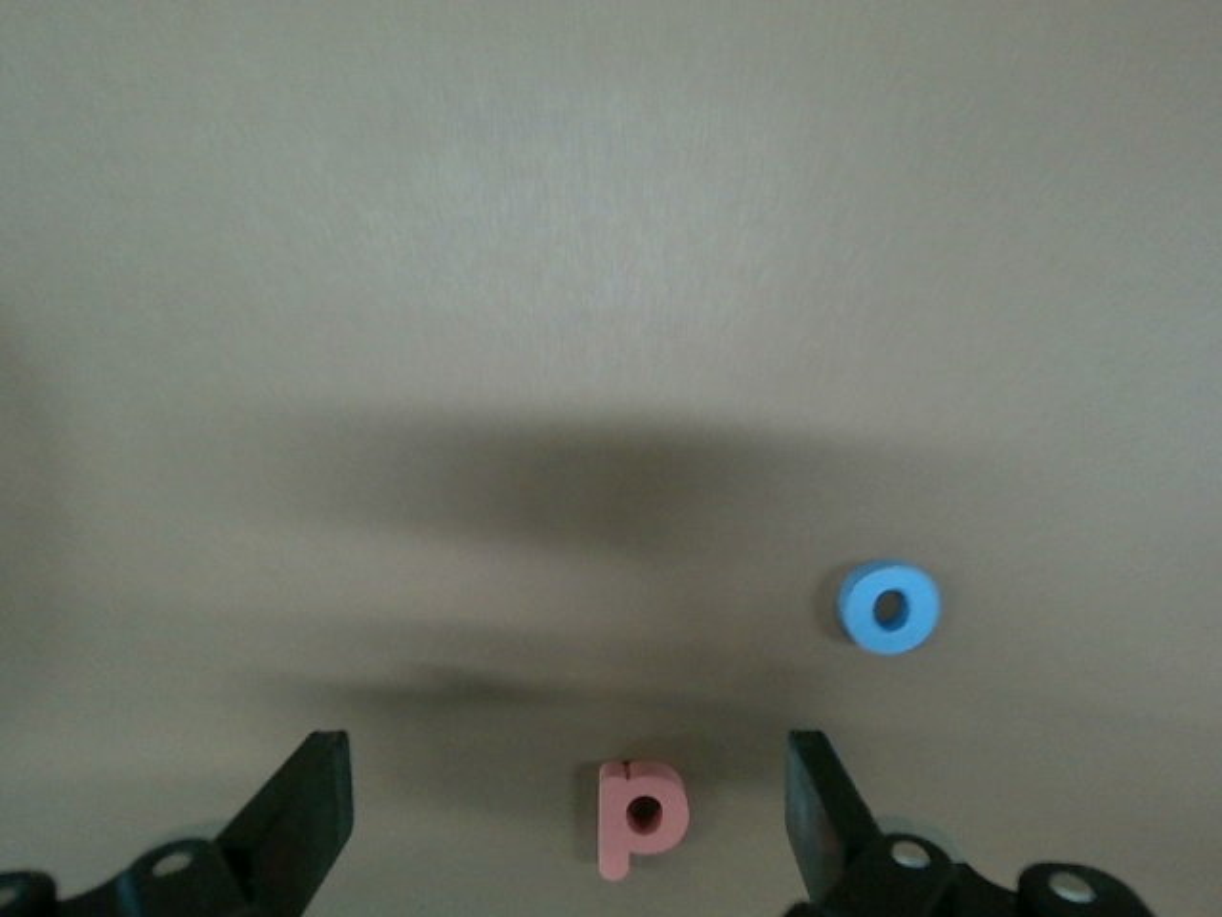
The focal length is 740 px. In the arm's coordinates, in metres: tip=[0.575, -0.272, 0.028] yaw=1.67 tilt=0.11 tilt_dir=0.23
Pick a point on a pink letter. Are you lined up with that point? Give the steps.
Pink letter: at (642, 797)
Spot straight below the gripper: (576, 667)
Gap right in the picture ≈ 0.017 m
Gap up in the picture ≈ -0.041 m
Picture right, in the arm's axes = (cos(yaw), sin(yaw)) = (cos(1.67), sin(1.67)) = (-0.099, 0.995)
Picture up, in the arm's axes = (-sin(yaw), cos(yaw)) = (-0.995, -0.099)
Move = gap right × picture right + gap up × picture up = 0.017 × (-0.099, 0.995) + (-0.041) × (-0.995, -0.099) = (0.039, 0.021) m
New position = tip + move = (0.575, -0.272) + (0.039, 0.021) = (0.614, -0.251) m
Length of the move = √(0.039² + 0.021²) = 0.044 m
Lined up (within 0.02 m)? 0.044 ≥ 0.02, so no
